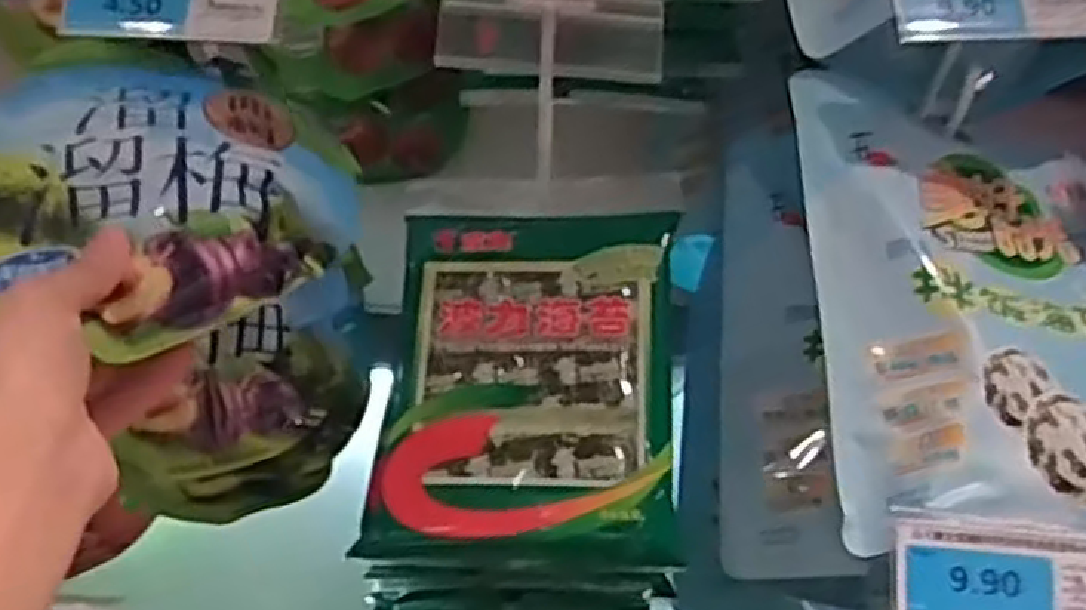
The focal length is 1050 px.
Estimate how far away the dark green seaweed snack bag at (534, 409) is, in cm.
50.6
